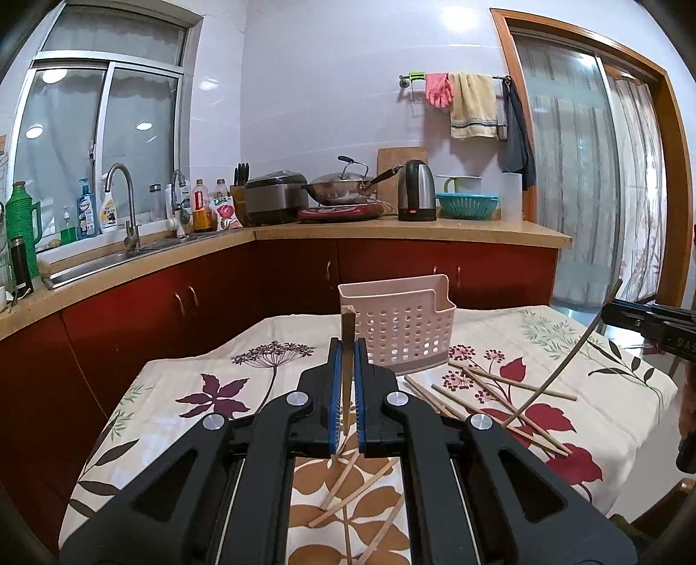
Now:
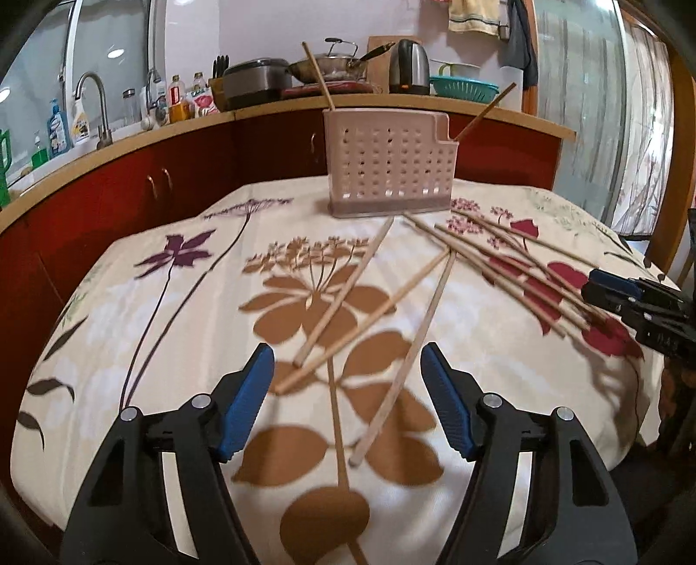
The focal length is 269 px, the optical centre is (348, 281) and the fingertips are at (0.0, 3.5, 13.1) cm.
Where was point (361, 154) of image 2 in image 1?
[371, 331]
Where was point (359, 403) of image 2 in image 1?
[362, 532]
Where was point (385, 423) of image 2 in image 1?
[378, 545]
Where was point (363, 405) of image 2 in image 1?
[365, 534]
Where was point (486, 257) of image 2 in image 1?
[471, 414]
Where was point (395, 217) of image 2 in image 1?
[399, 377]
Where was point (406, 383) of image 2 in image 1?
[394, 522]
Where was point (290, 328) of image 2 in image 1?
[317, 484]
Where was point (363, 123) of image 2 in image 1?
[373, 305]
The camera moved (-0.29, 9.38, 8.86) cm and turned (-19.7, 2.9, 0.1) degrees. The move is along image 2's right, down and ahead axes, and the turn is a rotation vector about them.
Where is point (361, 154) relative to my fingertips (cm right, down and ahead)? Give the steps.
Same point in image 1: (371, 331)
Lens distortion: too large to triangulate
Estimated depth ≈ 30.6 cm
Right of the camera ≈ 1.6 cm
Down from the camera ≈ -15.7 cm
Offset = (right, down, depth) − fingertips = (1.6, -15.7, 30.6) − (0.0, 3.5, 13.1) = (1.6, -19.2, 17.5) cm
Between the fingers? no
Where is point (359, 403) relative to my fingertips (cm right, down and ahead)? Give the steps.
Same point in image 1: (362, 532)
Lens distortion: too large to triangulate
Estimated depth ≈ 14.9 cm
Right of the camera ≈ 0.6 cm
Down from the camera ≈ 7.3 cm
Offset = (right, down, depth) − fingertips = (0.6, 7.3, 14.9) − (0.0, 3.5, 13.1) = (0.6, 3.8, 1.8) cm
Between the fingers? no
